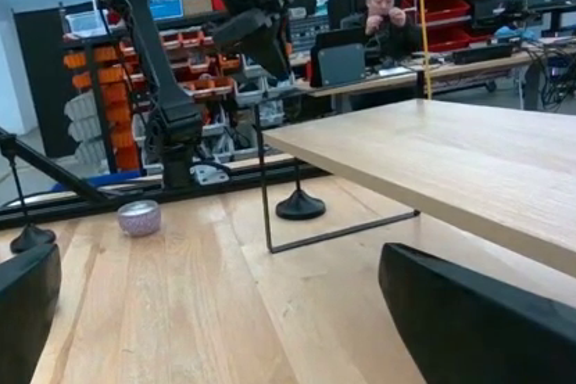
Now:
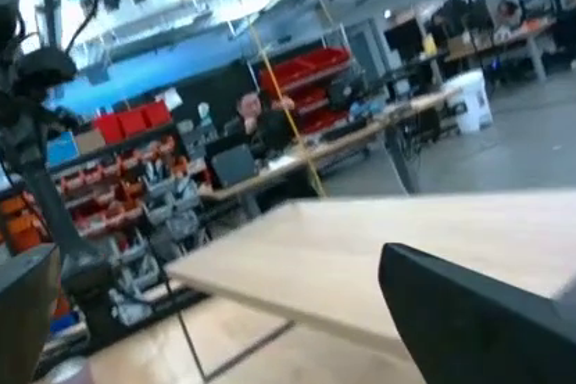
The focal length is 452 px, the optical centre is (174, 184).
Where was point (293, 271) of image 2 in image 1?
[416, 158]
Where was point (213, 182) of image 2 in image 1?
[313, 77]
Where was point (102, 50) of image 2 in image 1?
out of view
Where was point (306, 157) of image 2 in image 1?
[424, 73]
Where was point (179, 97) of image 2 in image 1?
out of view
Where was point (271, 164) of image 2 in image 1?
[382, 72]
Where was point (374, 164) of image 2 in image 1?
[495, 102]
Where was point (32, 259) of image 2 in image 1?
on the gripper
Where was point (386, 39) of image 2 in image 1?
out of view
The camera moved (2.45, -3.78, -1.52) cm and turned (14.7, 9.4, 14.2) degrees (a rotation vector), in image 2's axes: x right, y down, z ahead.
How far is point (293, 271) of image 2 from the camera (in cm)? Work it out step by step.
Same point in image 1: (416, 158)
Lens distortion: small
Corrected for the turn = (416, 158) rotated by (-14.7, -9.4, -14.2) degrees = (330, 225)
Disparity in y = 225 - 271 = -46 px
Pixels from centre = 225 - 184 = 41 px
Depth = (focal length * move down - pixels from centre * move ahead) / disparity = (452 * (-3.78) - 41 * (-1.52)) / (-46) = (-1708.56 - (-62.32)) / (-46) = -1646.24 / (-46) = 35.8 cm
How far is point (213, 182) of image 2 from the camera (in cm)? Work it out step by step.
Same point in image 1: (313, 77)
Lens distortion: small
Corrected for the turn = (313, 77) rotated by (-14.7, -9.4, -14.2) degrees = (218, 176)
Disparity in y = 176 - 182 = -6 px, too small to triangulate
Depth by eye: about 251.9 cm
